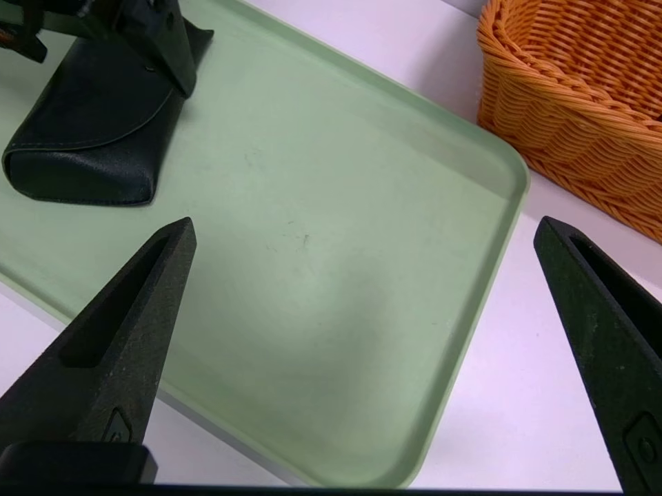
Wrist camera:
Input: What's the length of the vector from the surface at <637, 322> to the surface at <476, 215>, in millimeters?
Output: ~227 mm
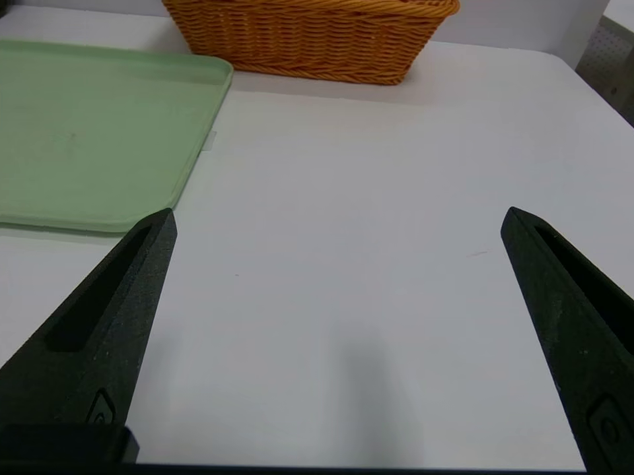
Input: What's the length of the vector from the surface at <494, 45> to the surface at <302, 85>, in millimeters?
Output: ~302 mm
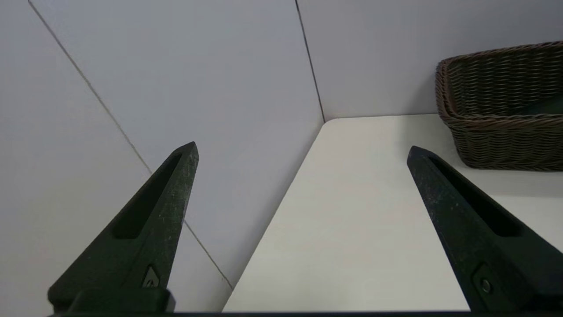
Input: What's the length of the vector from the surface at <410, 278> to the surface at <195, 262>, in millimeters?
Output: ~238 mm
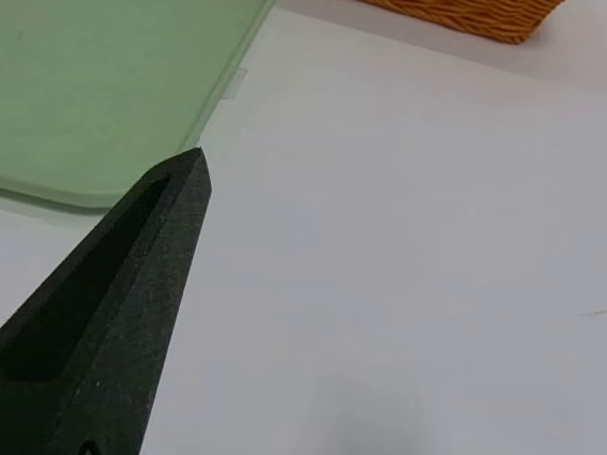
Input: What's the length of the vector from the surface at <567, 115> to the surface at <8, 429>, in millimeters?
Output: ~409 mm
